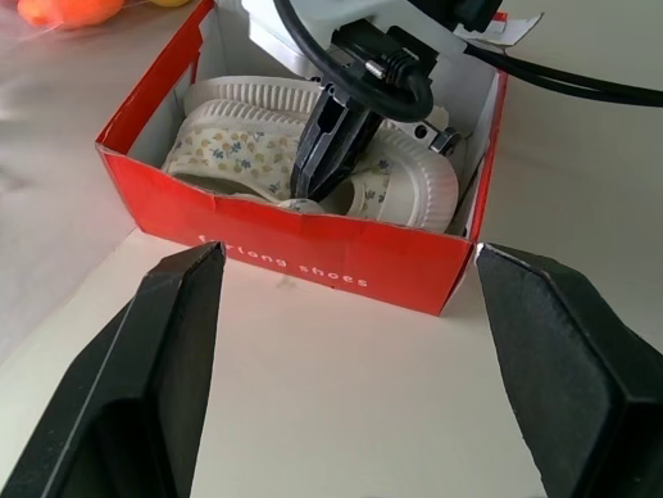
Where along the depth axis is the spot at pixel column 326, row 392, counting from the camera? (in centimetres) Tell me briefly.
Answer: Around 25.6 centimetres.
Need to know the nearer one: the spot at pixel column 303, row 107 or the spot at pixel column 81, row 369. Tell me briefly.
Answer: The spot at pixel column 81, row 369 is closer.
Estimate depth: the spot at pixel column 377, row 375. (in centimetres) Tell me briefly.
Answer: Its depth is about 26.1 centimetres.
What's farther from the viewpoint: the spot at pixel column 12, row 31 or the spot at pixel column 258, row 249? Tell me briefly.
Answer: Looks like the spot at pixel column 12, row 31.
